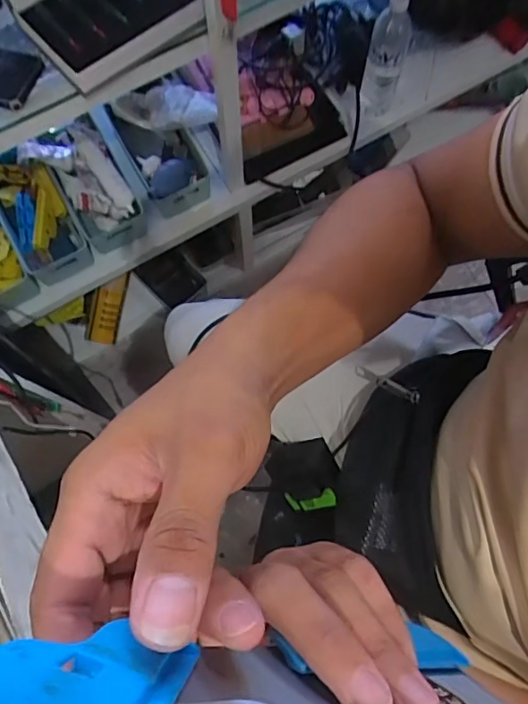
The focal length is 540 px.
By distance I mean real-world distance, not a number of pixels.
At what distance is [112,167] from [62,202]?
100 millimetres

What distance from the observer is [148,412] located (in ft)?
0.68

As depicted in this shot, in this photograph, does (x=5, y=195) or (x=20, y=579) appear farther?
(x=5, y=195)

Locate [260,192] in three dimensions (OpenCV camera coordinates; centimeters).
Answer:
(-0.6, -28.0, 95.7)

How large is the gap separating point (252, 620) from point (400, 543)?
305 mm

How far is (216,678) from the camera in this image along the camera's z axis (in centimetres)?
16.3

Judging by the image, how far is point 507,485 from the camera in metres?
0.33

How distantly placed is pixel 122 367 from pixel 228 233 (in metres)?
0.37

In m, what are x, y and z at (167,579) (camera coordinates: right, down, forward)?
(-0.029, 0.068, 0.157)

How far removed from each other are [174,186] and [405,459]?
60.4cm

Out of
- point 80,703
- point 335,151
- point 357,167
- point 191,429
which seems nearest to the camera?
point 80,703

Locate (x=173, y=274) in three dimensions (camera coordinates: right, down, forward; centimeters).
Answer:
(-19.3, -16.3, 114.4)

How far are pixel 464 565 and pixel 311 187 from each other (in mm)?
892

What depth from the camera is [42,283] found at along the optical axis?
0.86 metres

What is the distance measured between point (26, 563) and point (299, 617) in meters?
0.29

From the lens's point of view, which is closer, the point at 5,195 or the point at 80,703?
the point at 80,703

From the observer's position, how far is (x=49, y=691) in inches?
5.02

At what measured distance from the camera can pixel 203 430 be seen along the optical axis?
18.8 centimetres

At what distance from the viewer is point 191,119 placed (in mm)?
896

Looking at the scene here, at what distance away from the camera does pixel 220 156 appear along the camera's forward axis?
37.27 inches

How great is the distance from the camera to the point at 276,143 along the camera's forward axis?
0.95 metres

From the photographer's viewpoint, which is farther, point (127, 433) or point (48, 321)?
point (48, 321)

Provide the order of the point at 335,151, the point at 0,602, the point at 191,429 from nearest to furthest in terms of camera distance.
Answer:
the point at 191,429 → the point at 0,602 → the point at 335,151
